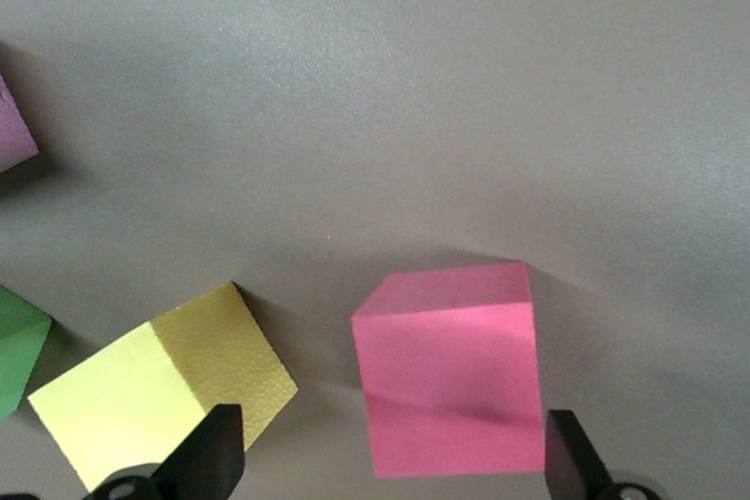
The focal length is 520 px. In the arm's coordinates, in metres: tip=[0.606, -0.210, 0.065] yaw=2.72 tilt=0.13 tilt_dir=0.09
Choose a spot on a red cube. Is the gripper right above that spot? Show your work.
Red cube: pixel (450, 367)
Spot straight below the gripper: (401, 418)
Offset right in the image ≈ 0.017 m
Offset up in the image ≈ 0.019 m
Image right, in the arm's axes = (cos(yaw), sin(yaw)) = (cos(2.72), sin(2.72)) = (-0.912, 0.409)
Image up, in the arm's axes = (-sin(yaw), cos(yaw)) = (-0.409, -0.912)
Move = offset right × image right + offset up × image up = 0.017 × (-0.912, 0.409) + 0.019 × (-0.409, -0.912) = (-0.023, -0.010) m
Goal = tip + move = (0.606, -0.210) + (-0.023, -0.010) = (0.583, -0.220) m
Distance to move = √((-0.023)² + (-0.010)²) = 0.025 m
Lined up (within 0.02 m)? 0.025 ≥ 0.02, so no
